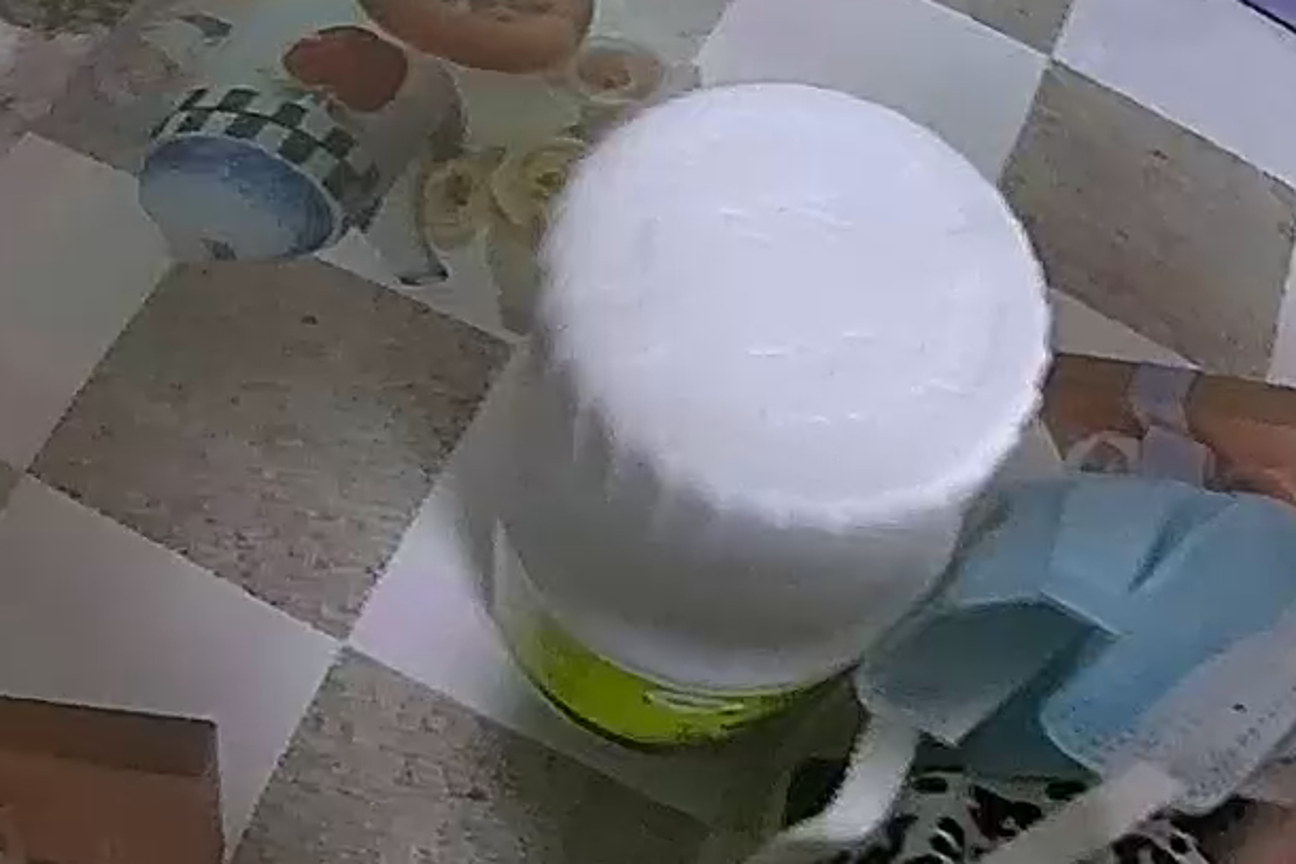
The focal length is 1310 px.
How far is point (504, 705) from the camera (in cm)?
20.9
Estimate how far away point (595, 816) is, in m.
0.20
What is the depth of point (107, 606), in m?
0.20
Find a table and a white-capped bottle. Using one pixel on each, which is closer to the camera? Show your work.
Table: pixel (279, 417), depth: about 21.8 cm
White-capped bottle: pixel (768, 395), depth: about 11.7 cm
Compare the depths: 11.7 < 21.8
Answer: white-capped bottle
